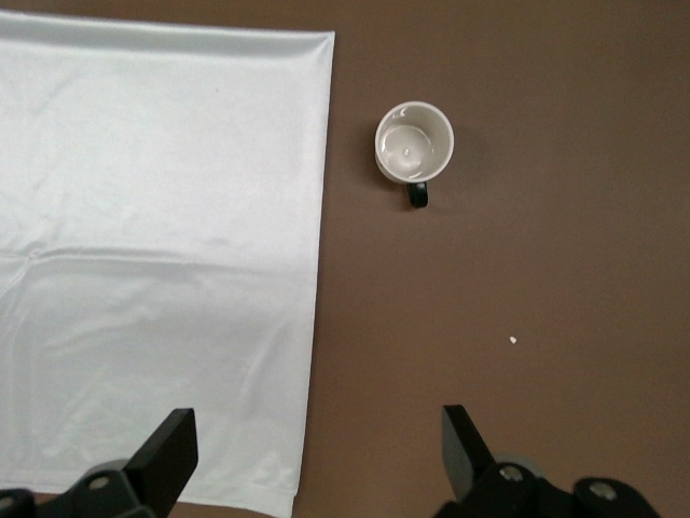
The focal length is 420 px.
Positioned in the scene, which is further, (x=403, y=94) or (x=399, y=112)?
(x=403, y=94)

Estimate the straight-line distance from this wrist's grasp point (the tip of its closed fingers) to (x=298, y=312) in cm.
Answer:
45.1

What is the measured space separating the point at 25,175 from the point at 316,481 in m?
0.626

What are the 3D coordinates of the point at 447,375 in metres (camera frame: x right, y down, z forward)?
(0.149, 0.169, 0.617)

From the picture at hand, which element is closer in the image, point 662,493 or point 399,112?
point 399,112

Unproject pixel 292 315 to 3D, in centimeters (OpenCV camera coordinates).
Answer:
(-8.0, 8.0, 61.1)

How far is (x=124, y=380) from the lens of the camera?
24.69 inches

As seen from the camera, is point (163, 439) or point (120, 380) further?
point (120, 380)

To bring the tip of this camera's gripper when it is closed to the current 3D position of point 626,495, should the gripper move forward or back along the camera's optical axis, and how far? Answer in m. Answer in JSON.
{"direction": "back", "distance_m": 0.071}

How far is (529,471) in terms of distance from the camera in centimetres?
10.5

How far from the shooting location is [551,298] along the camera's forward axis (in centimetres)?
60.1

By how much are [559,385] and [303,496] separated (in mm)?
423

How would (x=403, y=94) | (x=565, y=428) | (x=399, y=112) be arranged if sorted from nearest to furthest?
(x=399, y=112) < (x=403, y=94) < (x=565, y=428)

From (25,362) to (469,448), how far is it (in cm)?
73.7

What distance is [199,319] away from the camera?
0.615 metres

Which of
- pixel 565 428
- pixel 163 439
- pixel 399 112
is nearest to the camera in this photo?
pixel 163 439

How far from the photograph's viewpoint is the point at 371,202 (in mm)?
596

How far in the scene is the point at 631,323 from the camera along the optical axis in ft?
1.974

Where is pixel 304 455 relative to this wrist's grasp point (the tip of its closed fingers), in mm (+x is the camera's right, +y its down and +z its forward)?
(-55, 238, 471)

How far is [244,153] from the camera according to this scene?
59.0 cm

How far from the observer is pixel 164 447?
0.403ft

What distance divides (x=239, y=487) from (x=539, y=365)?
1.610 feet

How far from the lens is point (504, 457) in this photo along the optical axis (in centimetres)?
62.5

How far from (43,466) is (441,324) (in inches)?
25.64

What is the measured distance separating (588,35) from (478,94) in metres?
0.166

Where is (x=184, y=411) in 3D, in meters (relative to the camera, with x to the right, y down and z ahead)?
(-0.063, 0.059, 0.161)

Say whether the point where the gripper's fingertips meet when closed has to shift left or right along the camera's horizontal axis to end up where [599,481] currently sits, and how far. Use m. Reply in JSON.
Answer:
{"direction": "right", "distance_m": 0.070}
